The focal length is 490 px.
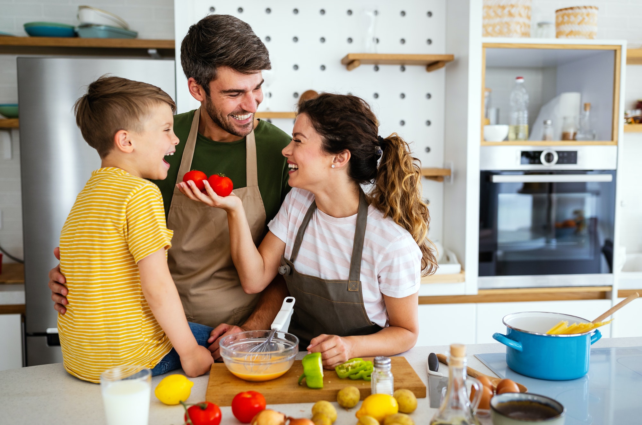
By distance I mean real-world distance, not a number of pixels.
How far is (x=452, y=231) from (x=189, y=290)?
187cm

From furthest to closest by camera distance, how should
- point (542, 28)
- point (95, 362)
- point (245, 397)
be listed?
point (542, 28)
point (95, 362)
point (245, 397)

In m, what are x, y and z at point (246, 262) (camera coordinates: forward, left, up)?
(1.46, 0.22, -0.15)

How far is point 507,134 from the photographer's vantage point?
9.02ft

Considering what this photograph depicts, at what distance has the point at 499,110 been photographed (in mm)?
3074

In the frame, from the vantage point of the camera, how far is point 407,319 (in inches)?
53.2

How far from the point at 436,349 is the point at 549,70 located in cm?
238

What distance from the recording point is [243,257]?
4.75 ft

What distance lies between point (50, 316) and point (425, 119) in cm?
237

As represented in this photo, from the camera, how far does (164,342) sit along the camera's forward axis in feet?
3.99

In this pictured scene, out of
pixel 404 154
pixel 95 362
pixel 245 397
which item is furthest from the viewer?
pixel 404 154

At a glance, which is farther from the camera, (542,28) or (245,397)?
(542,28)

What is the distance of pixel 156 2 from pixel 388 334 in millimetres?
2672

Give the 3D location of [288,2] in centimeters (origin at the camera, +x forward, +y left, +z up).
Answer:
(293, 19, 124)

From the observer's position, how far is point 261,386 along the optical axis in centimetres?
108

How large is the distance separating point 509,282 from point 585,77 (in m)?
1.27

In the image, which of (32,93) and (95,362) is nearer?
(95,362)

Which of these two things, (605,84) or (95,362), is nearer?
(95,362)

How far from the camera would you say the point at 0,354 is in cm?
247

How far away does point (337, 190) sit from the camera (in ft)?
4.85

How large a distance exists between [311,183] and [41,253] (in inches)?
65.7

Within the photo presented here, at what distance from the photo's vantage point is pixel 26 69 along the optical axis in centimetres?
233

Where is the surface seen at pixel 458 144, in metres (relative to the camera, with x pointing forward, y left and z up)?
(2.84, -0.79, 0.39)
